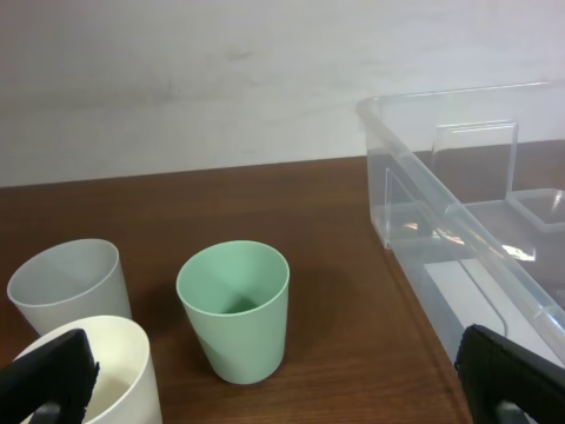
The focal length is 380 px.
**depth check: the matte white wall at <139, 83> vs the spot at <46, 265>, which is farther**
the matte white wall at <139, 83>

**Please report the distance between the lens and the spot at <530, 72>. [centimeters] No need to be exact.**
about 57 centimeters

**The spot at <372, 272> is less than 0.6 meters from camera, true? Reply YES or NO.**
YES

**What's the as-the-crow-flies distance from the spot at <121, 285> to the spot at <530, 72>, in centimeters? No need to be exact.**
about 63 centimeters

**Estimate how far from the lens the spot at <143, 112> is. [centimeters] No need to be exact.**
about 58 centimeters

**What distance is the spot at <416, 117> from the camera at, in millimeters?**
about 413 millimeters

